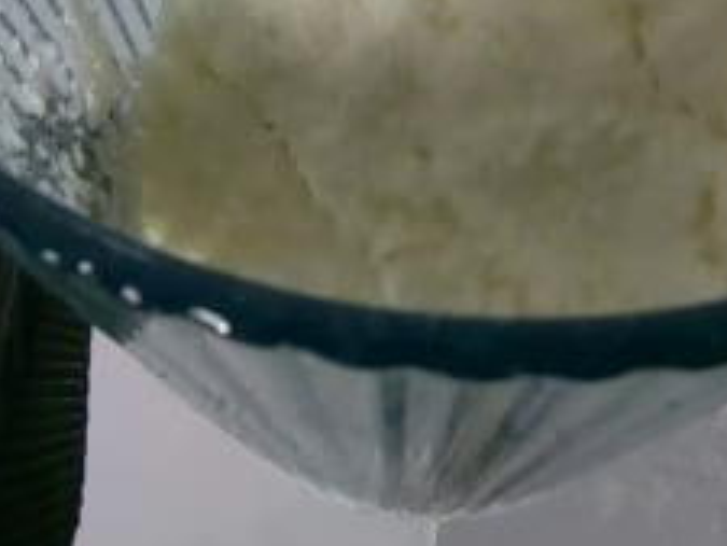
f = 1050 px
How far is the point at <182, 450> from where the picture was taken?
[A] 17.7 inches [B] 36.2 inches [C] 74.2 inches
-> B
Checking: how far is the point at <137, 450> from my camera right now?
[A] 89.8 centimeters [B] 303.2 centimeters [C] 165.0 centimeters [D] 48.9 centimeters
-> A
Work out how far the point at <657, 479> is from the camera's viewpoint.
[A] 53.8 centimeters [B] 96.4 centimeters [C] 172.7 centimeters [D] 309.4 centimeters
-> A
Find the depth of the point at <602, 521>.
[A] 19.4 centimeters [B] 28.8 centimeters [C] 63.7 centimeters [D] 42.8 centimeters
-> C
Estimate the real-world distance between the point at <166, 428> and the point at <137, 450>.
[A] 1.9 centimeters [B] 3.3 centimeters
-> B
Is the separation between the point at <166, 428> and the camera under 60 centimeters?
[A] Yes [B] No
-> B
